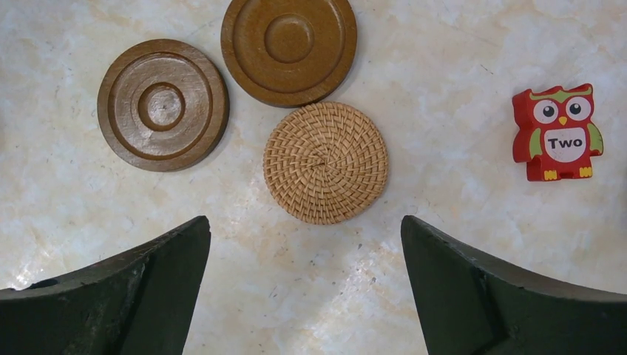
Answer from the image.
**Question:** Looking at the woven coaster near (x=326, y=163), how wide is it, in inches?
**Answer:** 3.9 in.

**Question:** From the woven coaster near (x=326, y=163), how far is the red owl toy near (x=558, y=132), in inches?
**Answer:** 6.8 in.

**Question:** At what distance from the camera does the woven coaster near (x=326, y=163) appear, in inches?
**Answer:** 10.1 in.

